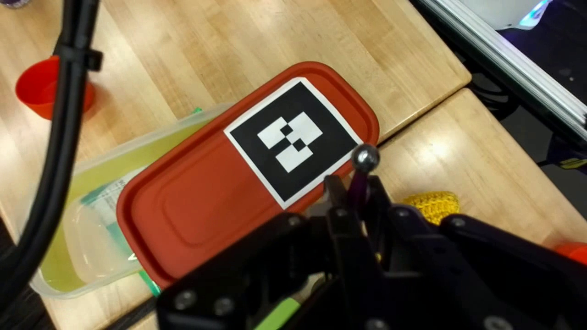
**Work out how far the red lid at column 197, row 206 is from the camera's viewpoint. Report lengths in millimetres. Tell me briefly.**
Estimated at 291 millimetres.

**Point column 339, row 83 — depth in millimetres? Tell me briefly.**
314 millimetres, roughly.

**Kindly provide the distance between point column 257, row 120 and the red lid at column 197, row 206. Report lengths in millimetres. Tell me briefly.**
The distance is about 95 millimetres.

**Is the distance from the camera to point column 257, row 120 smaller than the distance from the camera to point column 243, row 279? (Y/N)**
N

